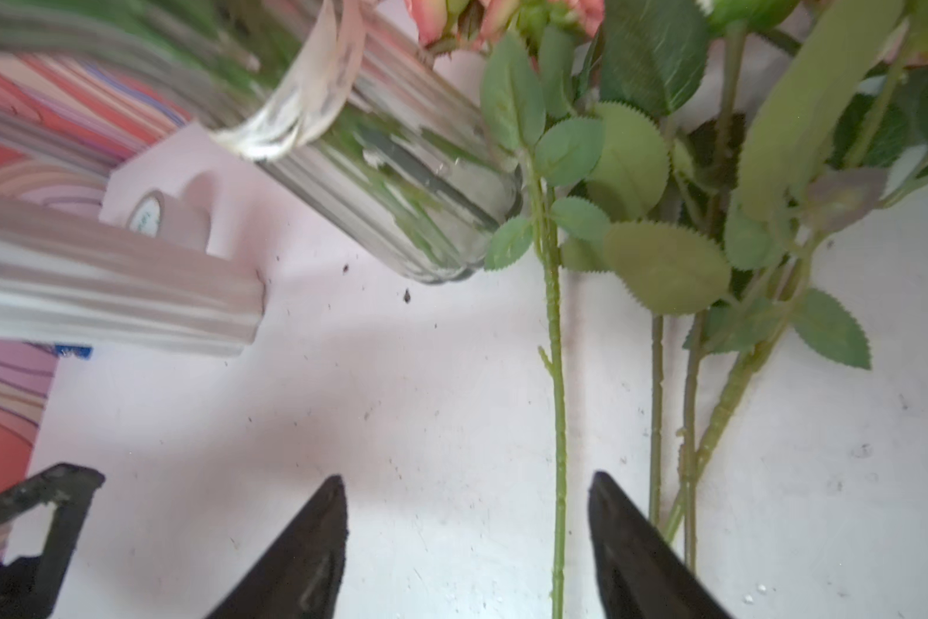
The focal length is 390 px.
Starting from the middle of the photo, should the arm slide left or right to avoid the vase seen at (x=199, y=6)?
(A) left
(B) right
B
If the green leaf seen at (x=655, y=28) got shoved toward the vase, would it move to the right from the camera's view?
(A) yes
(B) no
B
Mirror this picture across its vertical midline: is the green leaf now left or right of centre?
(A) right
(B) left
B
